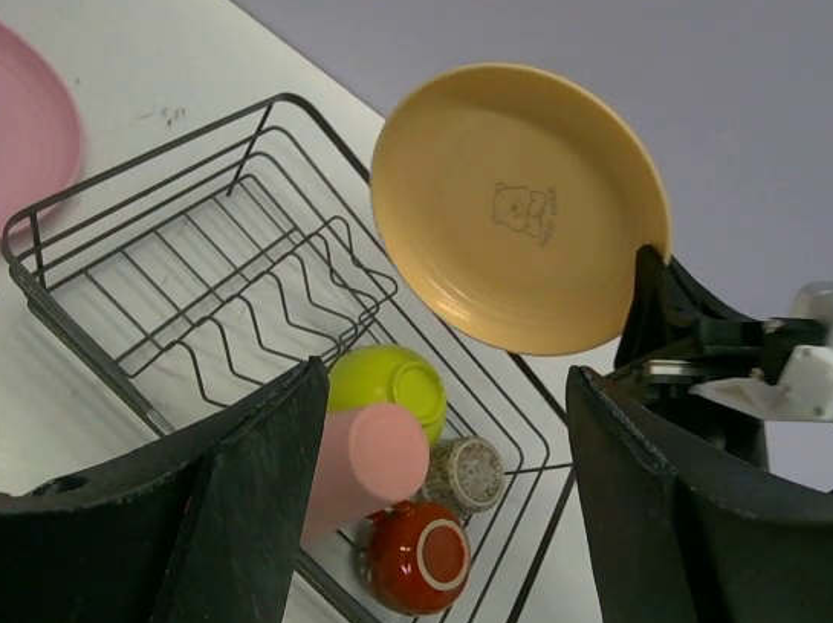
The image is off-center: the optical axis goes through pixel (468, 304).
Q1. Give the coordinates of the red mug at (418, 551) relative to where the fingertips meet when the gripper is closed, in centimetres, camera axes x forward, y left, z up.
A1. 28.1, 3.1, -16.1

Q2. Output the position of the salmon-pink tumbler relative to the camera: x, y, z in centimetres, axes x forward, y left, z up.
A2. 35.1, 5.6, -9.0

